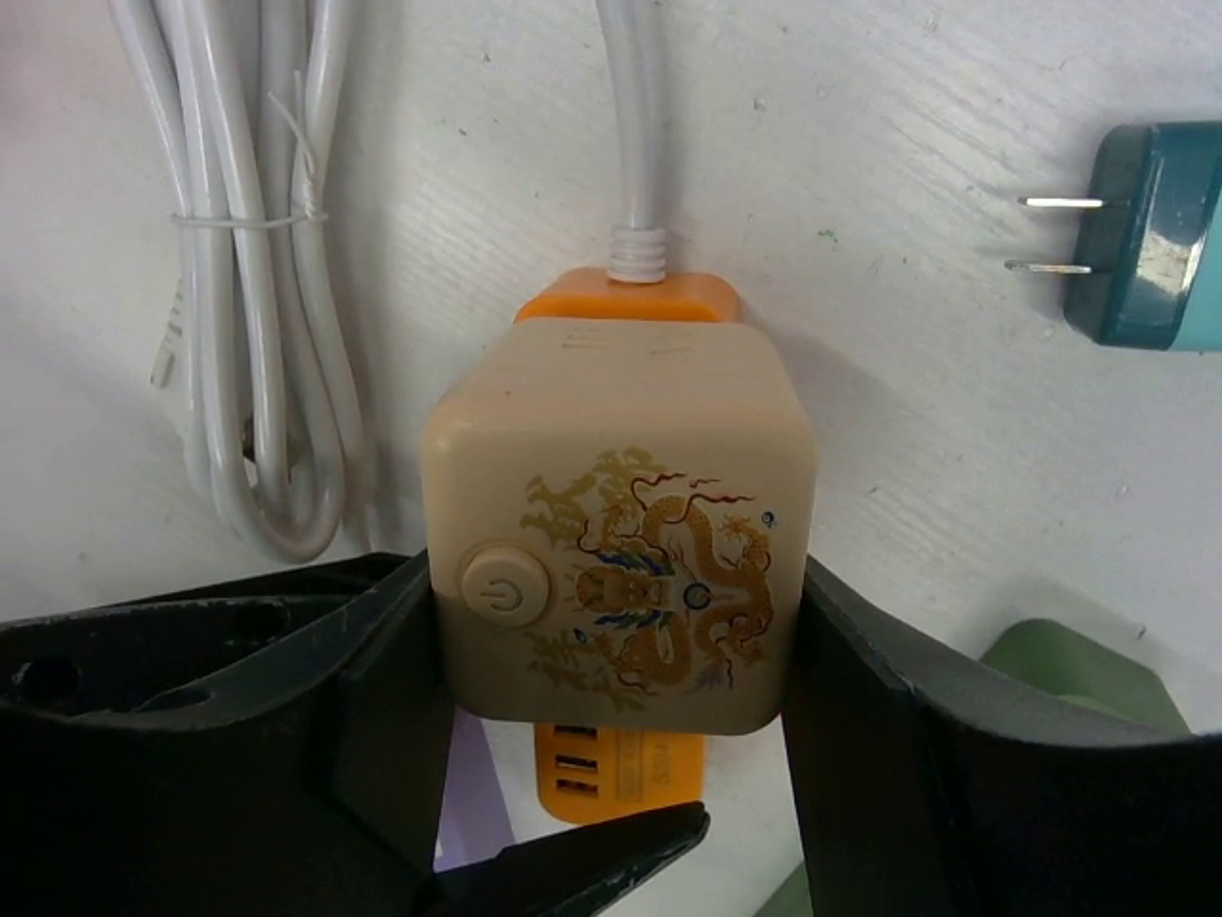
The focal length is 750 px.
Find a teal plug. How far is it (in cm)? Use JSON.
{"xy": [1142, 277], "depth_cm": 13.9}
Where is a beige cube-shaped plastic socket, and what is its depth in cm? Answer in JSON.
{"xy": [617, 469], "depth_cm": 10.3}
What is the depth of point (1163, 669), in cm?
19.7
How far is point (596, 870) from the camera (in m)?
0.167
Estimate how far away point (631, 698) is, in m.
0.115
